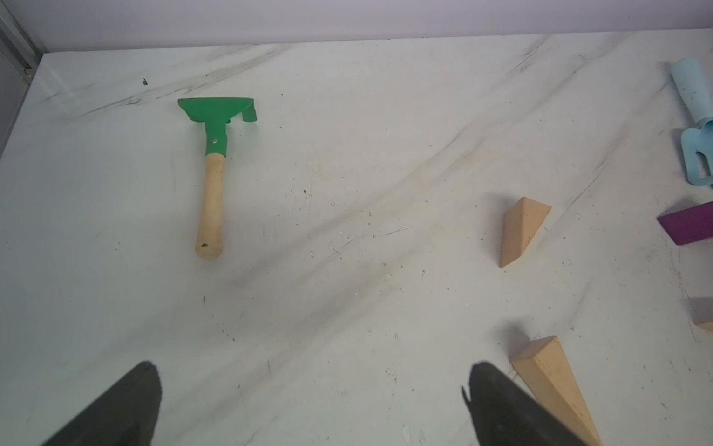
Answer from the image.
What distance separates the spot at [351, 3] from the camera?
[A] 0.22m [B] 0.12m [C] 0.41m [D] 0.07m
C
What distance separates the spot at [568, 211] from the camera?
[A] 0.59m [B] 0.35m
B
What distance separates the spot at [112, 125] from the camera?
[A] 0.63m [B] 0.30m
B
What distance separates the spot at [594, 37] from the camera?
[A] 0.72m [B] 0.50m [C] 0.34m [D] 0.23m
B
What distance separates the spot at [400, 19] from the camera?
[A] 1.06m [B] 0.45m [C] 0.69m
B
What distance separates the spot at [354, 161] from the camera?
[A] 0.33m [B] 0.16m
A
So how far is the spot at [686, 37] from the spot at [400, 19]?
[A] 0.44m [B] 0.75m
A
